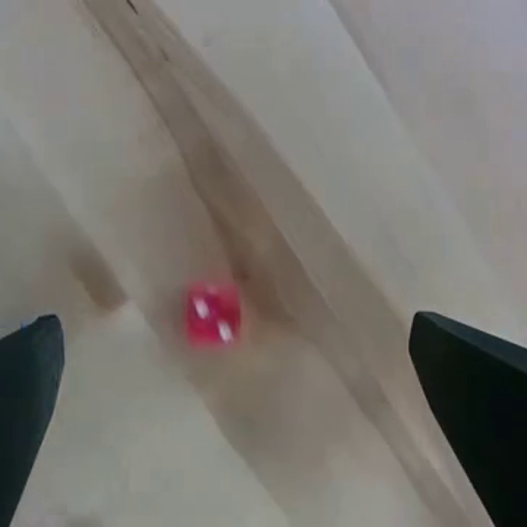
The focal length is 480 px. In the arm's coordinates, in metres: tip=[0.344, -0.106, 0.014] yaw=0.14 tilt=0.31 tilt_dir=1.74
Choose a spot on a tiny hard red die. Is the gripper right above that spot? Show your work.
Tiny hard red die: pixel (211, 316)
Going straight down, the gripper lands at: (242, 328)
Gap right in the image ≈ -0.008 m
Gap up in the image ≈ 0.004 m
Image right, in the arm's axes = (cos(yaw), sin(yaw)) = (cos(0.14), sin(0.14)) = (0.990, 0.140)
Image up, in the arm's axes = (-sin(yaw), cos(yaw)) = (-0.140, 0.990)
Move = gap right · image right + gap up · image up = -0.008 · (0.990, 0.140) + 0.004 · (-0.140, 0.990) = (-0.008, 0.003) m
Goal = tip + move = (0.344, -0.106) + (-0.008, 0.003) = (0.336, -0.103) m
Length of the move = √((-0.008)² + 0.003²) = 0.009 m
Lined up (within 0.02 m)? 0.009 < 0.02, so yes
